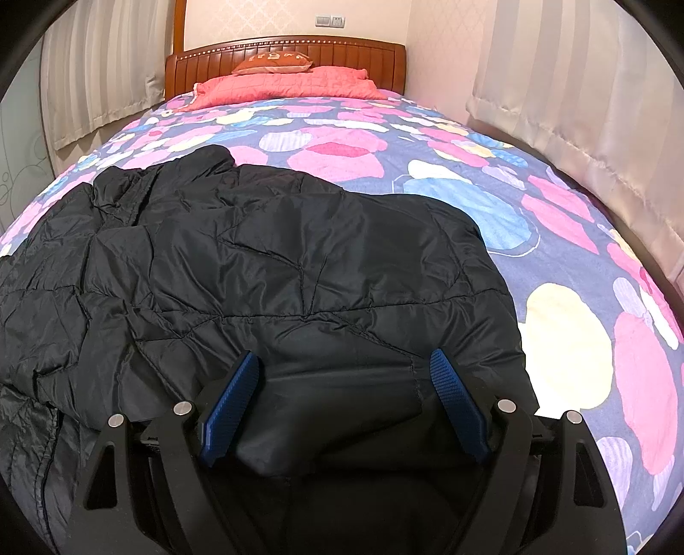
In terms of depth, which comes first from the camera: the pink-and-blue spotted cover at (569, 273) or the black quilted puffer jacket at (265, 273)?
black quilted puffer jacket
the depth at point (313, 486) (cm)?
6.9
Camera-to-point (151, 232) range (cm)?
14.0
